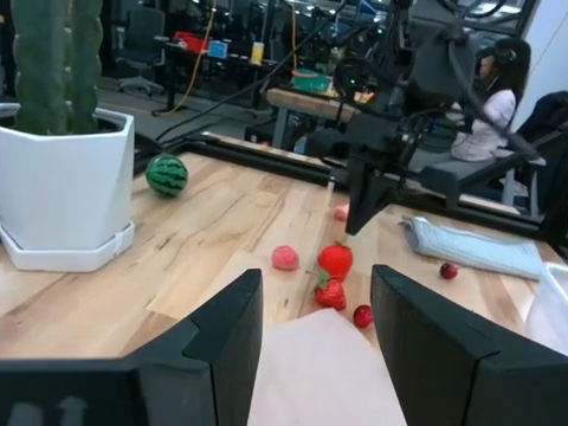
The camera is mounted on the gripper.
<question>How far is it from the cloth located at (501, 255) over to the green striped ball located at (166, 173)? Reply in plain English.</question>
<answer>Just about 51.3 cm.</answer>
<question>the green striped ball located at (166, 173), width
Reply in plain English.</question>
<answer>roughly 6.2 cm</answer>
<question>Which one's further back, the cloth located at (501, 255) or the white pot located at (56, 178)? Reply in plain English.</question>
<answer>The cloth.</answer>
